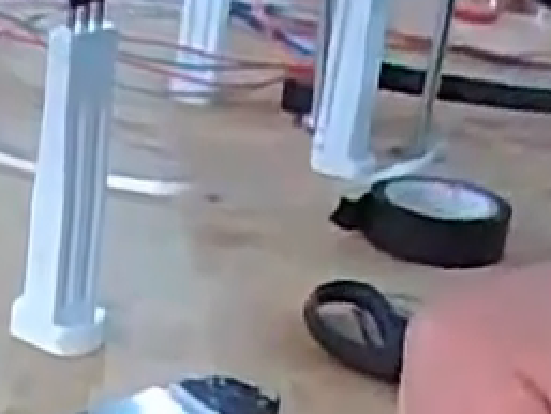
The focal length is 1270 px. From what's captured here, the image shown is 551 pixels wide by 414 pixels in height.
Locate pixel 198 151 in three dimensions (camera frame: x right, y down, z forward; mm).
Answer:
(-34, -25, 564)

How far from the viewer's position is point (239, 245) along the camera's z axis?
47.4 centimetres

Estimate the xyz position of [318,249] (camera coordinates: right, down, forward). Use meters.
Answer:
(0.016, 0.016, 0.489)

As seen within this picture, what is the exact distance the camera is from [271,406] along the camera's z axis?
0.354m

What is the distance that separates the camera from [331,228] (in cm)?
49.8

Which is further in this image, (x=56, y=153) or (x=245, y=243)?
(x=245, y=243)

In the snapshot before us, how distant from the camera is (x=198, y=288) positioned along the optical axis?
0.441 metres

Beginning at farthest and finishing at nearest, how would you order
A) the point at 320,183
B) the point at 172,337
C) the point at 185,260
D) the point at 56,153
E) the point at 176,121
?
the point at 176,121 → the point at 320,183 → the point at 185,260 → the point at 172,337 → the point at 56,153

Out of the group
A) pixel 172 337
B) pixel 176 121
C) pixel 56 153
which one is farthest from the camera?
pixel 176 121

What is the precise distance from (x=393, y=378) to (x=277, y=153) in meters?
0.226

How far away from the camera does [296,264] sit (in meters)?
0.473

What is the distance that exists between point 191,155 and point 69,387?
207 mm

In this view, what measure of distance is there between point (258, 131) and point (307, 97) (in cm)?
4.8

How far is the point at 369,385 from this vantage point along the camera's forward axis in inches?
15.24

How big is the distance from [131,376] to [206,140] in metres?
0.230

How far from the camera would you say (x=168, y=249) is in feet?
1.537

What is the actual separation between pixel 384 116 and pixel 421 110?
0.059 feet

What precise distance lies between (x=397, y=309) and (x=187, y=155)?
5.84 inches

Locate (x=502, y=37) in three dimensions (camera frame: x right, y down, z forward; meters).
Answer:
(0.173, -0.130, 1.006)

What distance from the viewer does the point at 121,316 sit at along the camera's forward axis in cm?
39.4

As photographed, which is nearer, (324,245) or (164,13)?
(324,245)

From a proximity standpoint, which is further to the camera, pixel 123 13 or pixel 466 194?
pixel 123 13

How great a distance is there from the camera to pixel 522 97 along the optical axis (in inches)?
27.78
